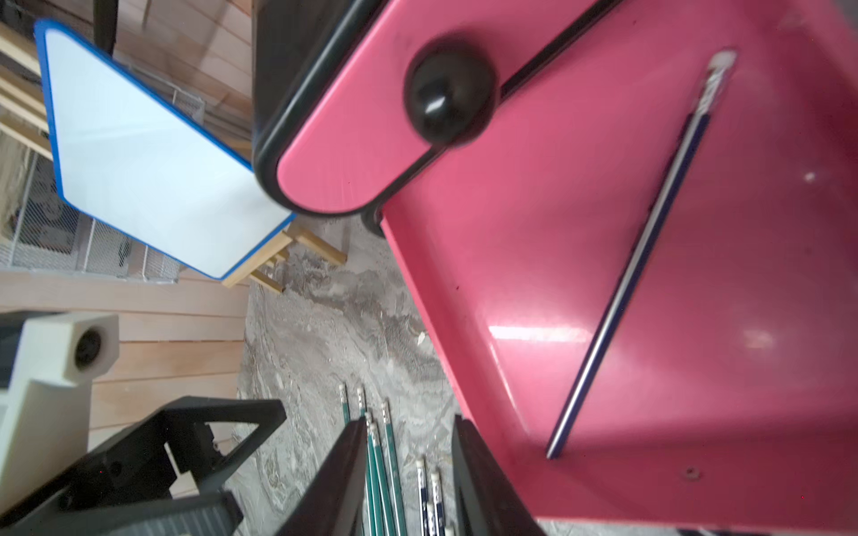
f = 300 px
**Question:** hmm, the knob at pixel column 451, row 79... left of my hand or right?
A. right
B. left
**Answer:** A. right

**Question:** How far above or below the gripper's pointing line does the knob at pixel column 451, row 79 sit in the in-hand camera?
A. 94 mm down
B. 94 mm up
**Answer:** B. 94 mm up

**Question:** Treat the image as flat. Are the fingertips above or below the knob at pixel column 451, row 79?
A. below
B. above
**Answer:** A. below

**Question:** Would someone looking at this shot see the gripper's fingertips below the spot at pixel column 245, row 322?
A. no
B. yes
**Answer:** B. yes

